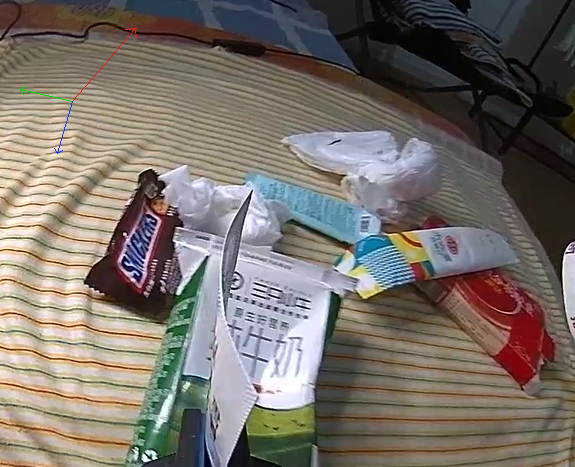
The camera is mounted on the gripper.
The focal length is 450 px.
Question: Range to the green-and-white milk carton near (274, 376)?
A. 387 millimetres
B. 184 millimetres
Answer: B

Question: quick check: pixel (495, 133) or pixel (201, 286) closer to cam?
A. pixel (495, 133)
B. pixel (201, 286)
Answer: B

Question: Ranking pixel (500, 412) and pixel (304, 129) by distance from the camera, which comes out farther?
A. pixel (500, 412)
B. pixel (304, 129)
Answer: B

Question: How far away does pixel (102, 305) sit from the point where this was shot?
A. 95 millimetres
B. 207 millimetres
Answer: B

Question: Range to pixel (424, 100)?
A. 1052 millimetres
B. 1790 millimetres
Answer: B

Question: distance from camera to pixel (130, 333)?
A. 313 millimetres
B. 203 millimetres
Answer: B

